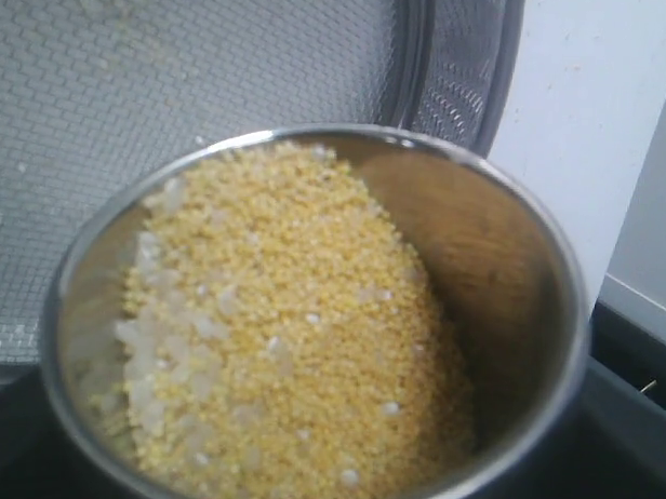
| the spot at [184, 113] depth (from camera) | 156 mm |
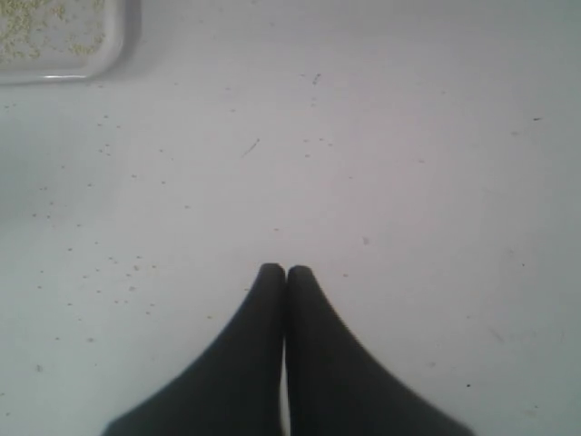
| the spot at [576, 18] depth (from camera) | 312 mm |
